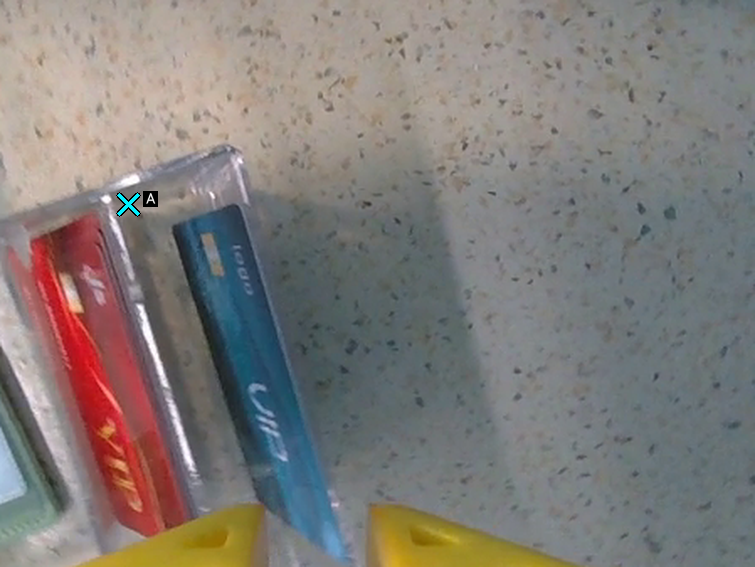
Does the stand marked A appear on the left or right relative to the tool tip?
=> Left
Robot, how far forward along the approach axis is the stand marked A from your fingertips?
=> 125mm
